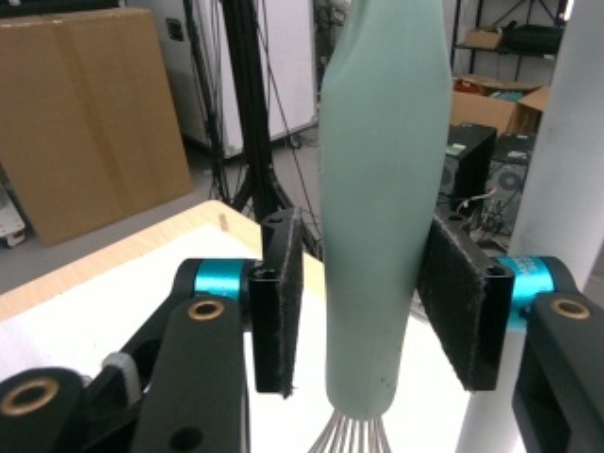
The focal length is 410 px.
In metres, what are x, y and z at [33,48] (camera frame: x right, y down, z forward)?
(-0.994, -0.661, 1.551)

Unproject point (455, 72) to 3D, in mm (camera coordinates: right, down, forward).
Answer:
(1177, -1176, 3072)

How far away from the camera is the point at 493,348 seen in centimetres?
7.4

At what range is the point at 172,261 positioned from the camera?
679mm

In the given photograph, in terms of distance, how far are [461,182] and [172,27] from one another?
164.7 cm

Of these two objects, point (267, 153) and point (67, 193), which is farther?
point (67, 193)

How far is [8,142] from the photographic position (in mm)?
1635

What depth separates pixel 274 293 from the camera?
76 mm

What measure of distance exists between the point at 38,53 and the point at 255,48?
0.858 m

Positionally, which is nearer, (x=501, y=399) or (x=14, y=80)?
(x=501, y=399)

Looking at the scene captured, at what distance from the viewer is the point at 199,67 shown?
1426 millimetres

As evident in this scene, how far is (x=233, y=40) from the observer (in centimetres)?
134.4

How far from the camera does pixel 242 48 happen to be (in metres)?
1.349

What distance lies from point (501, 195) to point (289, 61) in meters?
1.425

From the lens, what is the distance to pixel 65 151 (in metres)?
1.767

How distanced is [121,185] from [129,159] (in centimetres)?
13.3

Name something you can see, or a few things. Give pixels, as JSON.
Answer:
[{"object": "pale green handle", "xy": [382, 170]}]

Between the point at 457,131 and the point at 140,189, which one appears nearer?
the point at 457,131
